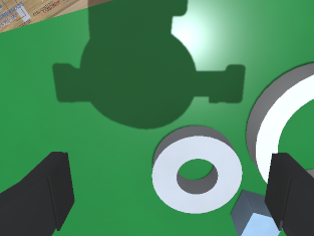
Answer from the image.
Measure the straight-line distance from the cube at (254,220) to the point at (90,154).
140 millimetres
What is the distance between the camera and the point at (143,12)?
175 millimetres
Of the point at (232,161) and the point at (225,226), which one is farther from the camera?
The point at (225,226)
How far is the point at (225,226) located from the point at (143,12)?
197 millimetres
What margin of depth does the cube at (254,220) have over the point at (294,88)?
35 millimetres
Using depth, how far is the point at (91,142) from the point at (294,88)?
155 millimetres
